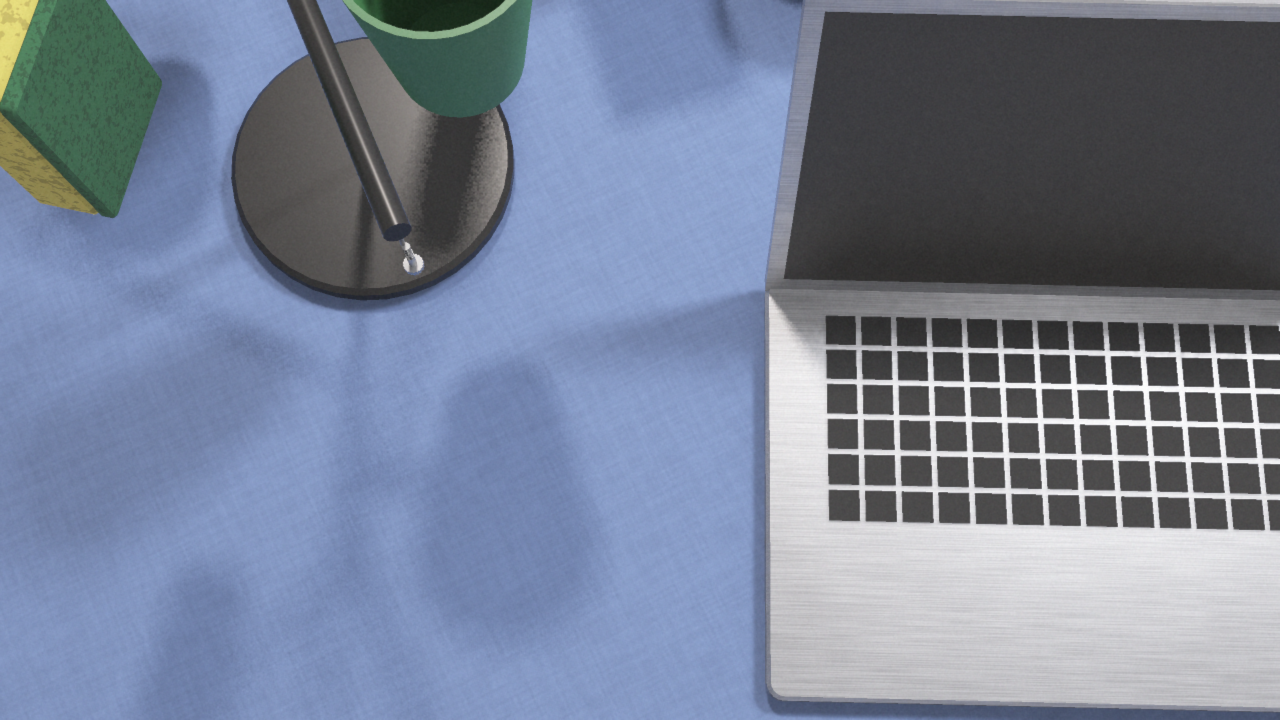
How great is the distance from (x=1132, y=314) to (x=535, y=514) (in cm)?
33.8

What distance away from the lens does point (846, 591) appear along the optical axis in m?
0.709

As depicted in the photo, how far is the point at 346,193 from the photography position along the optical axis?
2.513 ft

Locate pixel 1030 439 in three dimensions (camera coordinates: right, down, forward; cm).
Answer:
(20.5, 4.2, 73.1)

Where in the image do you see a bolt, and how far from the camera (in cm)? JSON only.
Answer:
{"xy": [412, 261], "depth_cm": 48.7}

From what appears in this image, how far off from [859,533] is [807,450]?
5.0cm

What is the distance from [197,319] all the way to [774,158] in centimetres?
33.2

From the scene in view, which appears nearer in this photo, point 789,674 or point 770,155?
point 789,674

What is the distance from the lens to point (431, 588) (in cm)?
72.0

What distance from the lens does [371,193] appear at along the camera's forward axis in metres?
0.449

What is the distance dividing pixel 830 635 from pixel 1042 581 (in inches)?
4.44

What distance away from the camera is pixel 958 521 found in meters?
0.718

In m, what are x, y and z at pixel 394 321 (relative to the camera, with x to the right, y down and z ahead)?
(-0.134, -0.021, 0.760)

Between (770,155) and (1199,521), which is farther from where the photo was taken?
(770,155)

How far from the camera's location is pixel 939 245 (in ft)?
2.368

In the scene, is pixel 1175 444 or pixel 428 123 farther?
pixel 428 123

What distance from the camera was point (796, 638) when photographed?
0.702 metres

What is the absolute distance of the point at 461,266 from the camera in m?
0.764
